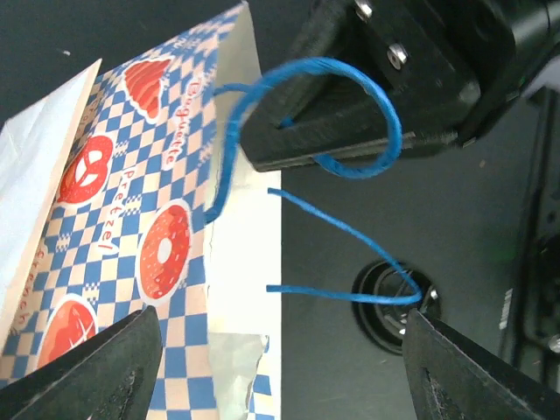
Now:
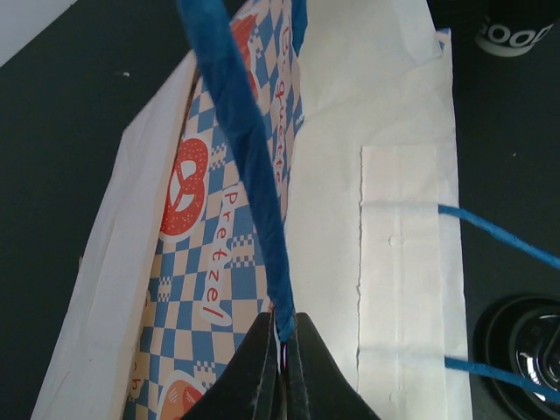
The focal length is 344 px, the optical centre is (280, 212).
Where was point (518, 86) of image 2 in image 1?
hidden
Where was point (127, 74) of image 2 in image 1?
[67, 53]
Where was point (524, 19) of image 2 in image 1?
hidden
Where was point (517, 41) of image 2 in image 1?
hidden
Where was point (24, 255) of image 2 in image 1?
out of view
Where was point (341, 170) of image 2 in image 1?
hidden
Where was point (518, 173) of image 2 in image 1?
[389, 176]
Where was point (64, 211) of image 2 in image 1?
out of view
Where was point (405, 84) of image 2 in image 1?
hidden
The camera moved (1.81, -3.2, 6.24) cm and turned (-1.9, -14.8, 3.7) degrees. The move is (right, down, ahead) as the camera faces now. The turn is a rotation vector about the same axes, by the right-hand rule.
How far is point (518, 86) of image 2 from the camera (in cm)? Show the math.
Match in image 1: hidden, so can't triangulate
Depth ≈ 32.3 cm
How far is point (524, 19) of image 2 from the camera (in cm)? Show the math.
Match in image 1: hidden, so can't triangulate
Depth ≈ 30.1 cm
